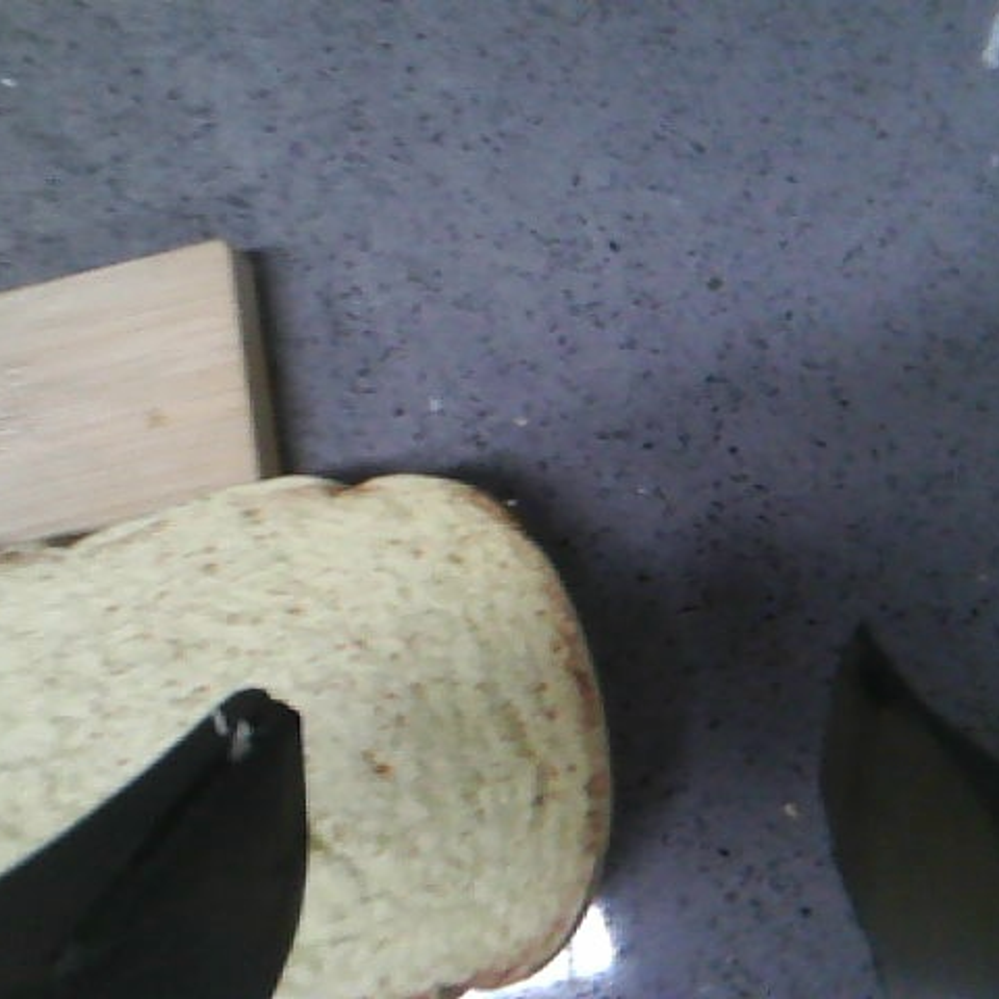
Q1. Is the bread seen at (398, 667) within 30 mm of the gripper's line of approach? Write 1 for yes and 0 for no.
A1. 0

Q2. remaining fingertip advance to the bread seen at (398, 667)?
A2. ~3.4 in.

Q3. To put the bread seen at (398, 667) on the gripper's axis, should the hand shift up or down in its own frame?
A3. Down.

